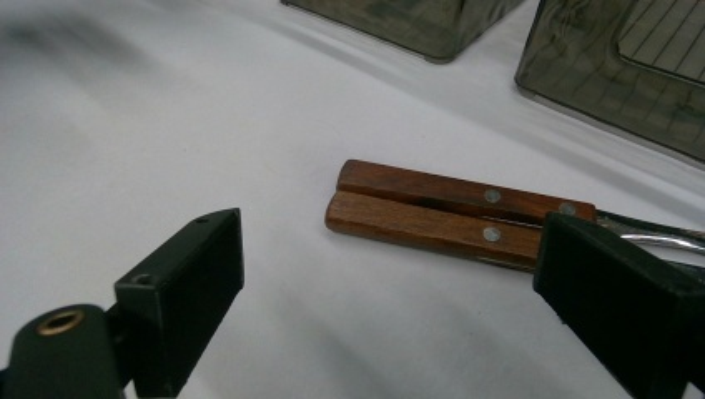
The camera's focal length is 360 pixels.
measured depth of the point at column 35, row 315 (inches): 5
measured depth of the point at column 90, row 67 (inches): 9
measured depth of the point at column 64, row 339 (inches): 2
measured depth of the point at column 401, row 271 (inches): 5
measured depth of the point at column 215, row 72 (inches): 9
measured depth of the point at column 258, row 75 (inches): 8
